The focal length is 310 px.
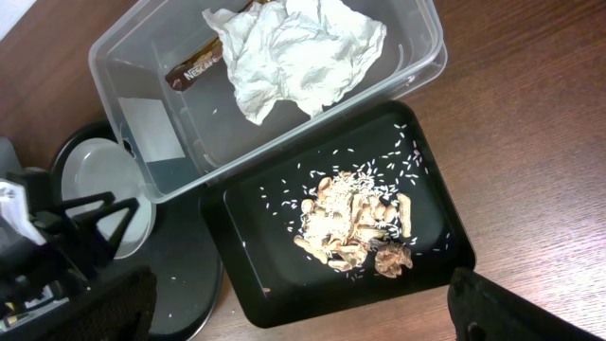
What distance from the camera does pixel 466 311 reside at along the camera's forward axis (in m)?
0.085

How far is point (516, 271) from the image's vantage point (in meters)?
0.305

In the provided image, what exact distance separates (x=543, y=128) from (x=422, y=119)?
10.7 centimetres

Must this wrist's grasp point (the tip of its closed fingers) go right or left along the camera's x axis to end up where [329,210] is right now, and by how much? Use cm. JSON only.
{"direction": "right", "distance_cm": 3.5}

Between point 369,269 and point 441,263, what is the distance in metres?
0.077

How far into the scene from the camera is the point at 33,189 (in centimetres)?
30.7

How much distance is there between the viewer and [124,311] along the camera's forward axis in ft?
0.259

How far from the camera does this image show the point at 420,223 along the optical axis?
12.94 inches

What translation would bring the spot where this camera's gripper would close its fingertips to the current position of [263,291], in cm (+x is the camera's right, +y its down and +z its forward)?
(-4.8, 12.7, 31.3)

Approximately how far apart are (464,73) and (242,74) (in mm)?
232

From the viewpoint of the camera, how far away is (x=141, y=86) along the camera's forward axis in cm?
37.3

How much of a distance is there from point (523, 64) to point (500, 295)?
11.59 inches

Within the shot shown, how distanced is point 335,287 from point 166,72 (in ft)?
1.160

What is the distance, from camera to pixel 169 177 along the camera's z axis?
0.348 metres

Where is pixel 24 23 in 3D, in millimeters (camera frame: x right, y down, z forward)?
(-469, -249, 519)

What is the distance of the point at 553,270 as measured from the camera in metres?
0.294

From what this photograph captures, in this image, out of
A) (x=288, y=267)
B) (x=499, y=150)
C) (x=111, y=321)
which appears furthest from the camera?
(x=288, y=267)

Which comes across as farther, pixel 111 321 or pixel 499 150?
pixel 499 150

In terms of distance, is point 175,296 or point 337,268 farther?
point 175,296

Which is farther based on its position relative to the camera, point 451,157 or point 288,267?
point 288,267

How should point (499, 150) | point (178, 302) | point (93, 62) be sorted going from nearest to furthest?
point (499, 150) < point (93, 62) < point (178, 302)

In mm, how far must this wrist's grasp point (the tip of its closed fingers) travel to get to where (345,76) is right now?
261

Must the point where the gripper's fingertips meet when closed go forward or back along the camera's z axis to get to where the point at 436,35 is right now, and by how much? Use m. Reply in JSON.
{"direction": "forward", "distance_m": 0.122}

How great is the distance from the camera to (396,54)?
0.316 meters

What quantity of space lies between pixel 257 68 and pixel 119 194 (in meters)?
0.309

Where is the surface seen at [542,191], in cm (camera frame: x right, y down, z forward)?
(23.1, 2.1, 29.0)

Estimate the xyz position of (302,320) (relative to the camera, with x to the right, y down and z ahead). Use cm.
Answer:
(0.3, 18.1, 36.7)
